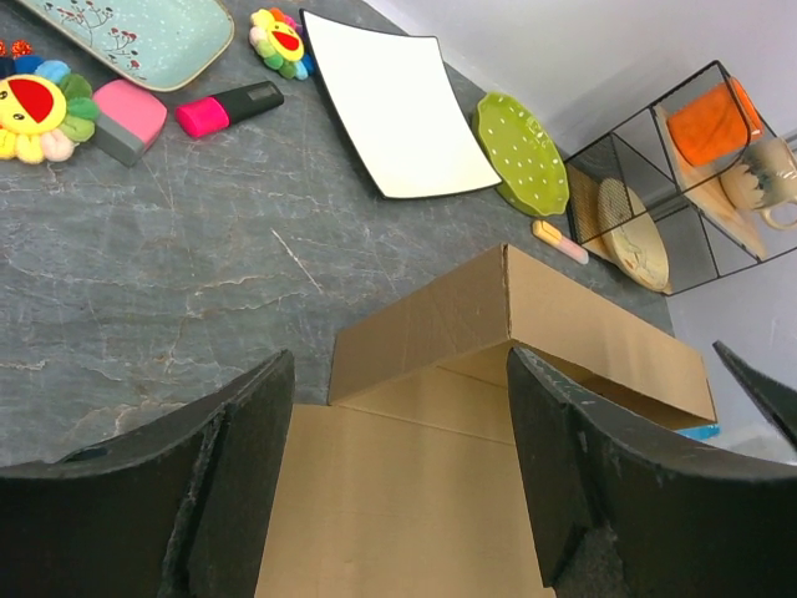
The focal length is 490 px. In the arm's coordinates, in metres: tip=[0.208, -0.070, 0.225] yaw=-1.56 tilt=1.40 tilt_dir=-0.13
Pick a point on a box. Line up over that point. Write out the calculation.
Box: at (400, 501)
Where the gripper would land: (185, 455)
Offset right in the image ≈ 0.169 m
Offset up in the image ≈ -0.019 m
Image right, in the arm's axes = (cos(yaw), sin(yaw)) = (cos(-1.56), sin(-1.56)) = (0.011, -1.000)
Image up, in the arm's axes = (-sin(yaw), cos(yaw)) = (1.000, 0.011)
Move = offset right × image right + offset up × image up = 0.169 × (0.011, -1.000) + (-0.019) × (1.000, 0.011) = (-0.017, -0.169) m
Target = tip + move = (0.208, -0.070) + (-0.017, -0.169) = (0.191, -0.239) m
Length of the move = √((-0.017)² + (-0.169)²) = 0.170 m
Lined up already (within 0.02 m)? 0.170 ≥ 0.02, so no
